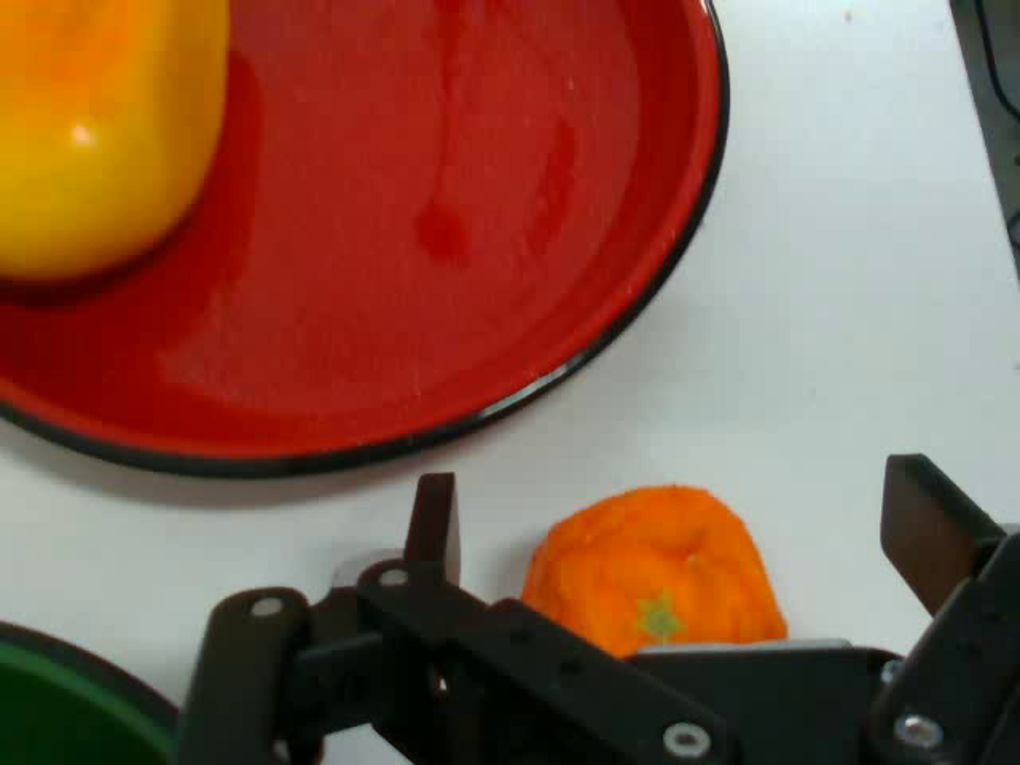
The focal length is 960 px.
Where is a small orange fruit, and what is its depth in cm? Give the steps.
Pixel: (654, 566)
Opposite edges: (526, 583), (759, 558)
Apparent size = √((759 − 526)² + (583 − 558)²) = 234 px
True size ≈ 4.8 cm
Distance from the camera = focal length × true size / apparent size = 960 × 4.8 / 234 = 19.7 cm
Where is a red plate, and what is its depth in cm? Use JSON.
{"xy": [458, 187], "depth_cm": 28.7}
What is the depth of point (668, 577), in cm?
18.9
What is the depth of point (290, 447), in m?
0.223
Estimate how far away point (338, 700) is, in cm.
12.9
